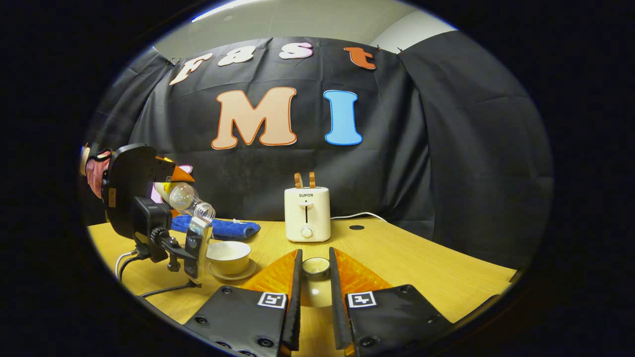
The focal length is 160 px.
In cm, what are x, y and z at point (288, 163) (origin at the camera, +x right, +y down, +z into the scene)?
(-13.5, -9.9, 71.6)

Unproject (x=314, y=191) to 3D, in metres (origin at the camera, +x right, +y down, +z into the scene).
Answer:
(-0.011, 0.028, 0.450)

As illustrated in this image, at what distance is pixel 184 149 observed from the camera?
0.615 metres

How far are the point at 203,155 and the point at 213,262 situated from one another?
0.665 metres

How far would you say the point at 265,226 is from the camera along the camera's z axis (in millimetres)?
642

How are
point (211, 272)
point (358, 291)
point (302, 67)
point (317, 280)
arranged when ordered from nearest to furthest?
1. point (358, 291)
2. point (317, 280)
3. point (211, 272)
4. point (302, 67)

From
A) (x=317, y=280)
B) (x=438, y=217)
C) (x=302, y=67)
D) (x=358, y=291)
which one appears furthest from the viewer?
(x=302, y=67)

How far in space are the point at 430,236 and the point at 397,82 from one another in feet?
3.504

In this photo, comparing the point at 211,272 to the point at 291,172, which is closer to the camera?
the point at 211,272

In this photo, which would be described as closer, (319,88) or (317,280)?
(317,280)

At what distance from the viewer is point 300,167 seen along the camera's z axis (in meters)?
0.733

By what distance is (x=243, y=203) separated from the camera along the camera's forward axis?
0.709 meters

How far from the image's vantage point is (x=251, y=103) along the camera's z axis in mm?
637

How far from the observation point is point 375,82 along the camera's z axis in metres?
0.774

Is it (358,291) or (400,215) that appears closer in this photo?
(358,291)

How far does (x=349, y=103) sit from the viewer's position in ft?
2.413

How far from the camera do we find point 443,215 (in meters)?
0.593

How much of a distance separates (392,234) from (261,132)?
72.1 centimetres

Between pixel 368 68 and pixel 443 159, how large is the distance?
0.816 meters

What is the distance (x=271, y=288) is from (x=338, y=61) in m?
1.159

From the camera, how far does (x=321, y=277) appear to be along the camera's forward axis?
0.109 metres

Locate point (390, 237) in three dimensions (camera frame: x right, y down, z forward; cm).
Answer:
(23.3, 20.4, 45.4)

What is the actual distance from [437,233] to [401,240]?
0.412 metres
